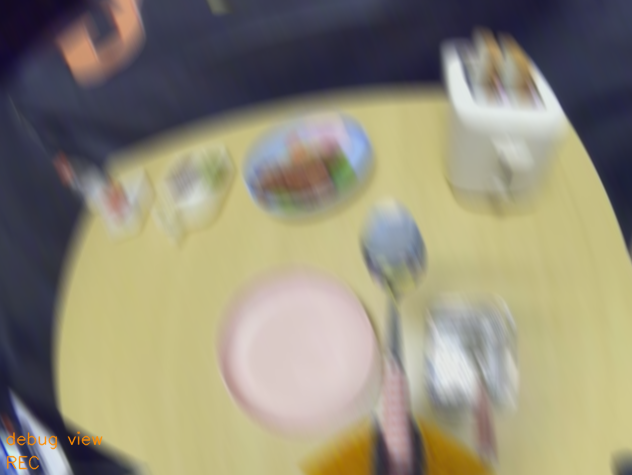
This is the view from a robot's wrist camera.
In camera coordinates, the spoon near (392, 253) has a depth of 169 mm.
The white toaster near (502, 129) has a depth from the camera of 261 mm.
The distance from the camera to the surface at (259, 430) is 322 mm.
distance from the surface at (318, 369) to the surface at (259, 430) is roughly 125 mm
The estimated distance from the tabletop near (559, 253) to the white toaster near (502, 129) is 203 mm.
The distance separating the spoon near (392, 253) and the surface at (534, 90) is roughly 311 mm.
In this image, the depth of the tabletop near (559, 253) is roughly 316 mm.
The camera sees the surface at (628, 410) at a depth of 171 mm.
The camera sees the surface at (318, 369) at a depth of 334 mm.
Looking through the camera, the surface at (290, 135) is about 539 mm away.
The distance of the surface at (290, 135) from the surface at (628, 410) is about 690 mm.
